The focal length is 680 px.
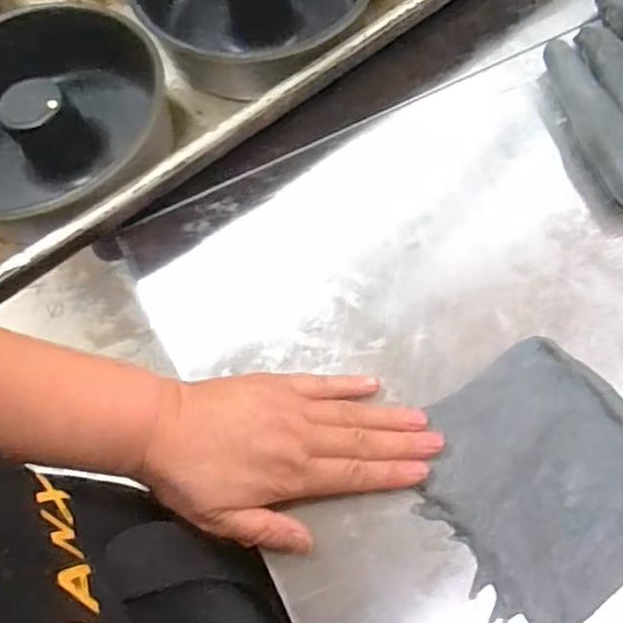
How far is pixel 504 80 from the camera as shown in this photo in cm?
50.1

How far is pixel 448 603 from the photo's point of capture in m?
0.36

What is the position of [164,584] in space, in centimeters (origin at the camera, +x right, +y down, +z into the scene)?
(-6.3, 12.1, 30.7)

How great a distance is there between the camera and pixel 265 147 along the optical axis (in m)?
0.50

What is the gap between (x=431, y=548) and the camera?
0.38 meters

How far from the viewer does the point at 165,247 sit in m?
0.48

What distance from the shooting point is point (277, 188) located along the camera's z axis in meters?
0.50

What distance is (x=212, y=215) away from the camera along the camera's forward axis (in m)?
0.48

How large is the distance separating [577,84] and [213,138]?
0.25 m

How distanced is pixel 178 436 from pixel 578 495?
0.23 metres

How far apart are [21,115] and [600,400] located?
0.41 meters

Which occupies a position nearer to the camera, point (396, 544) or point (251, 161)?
point (396, 544)

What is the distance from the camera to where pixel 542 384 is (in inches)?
15.83

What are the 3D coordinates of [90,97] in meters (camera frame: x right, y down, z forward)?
(-0.163, -0.160, 0.539)

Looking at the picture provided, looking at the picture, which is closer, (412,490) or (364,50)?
(412,490)

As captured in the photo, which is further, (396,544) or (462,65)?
(462,65)

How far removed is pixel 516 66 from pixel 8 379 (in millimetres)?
403

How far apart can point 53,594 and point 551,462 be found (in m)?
0.28

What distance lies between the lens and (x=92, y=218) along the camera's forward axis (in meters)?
0.44

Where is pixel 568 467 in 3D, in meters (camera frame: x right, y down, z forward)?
(0.151, 0.092, 0.381)

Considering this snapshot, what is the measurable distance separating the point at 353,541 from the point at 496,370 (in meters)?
0.13
